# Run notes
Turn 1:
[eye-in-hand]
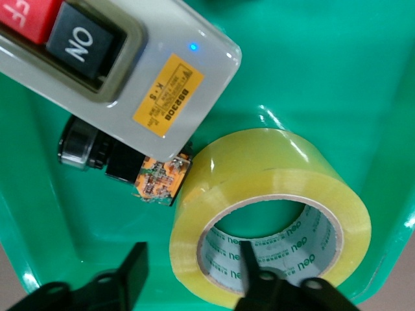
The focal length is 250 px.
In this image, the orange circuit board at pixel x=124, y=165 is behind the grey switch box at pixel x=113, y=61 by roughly 4.4 cm.
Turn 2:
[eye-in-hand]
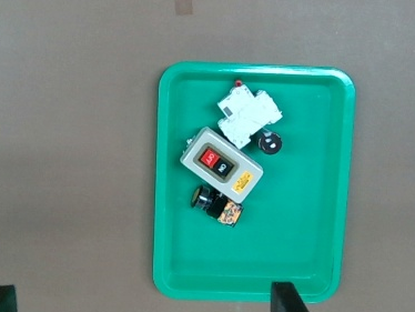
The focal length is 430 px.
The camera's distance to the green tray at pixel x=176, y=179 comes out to 60.8 cm.
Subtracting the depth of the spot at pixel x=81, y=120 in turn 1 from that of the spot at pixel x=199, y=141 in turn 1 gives 3.7 cm.
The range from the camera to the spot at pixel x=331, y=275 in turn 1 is 15.1 cm.
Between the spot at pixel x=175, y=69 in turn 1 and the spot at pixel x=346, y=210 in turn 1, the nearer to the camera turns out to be the spot at pixel x=175, y=69 in turn 1.
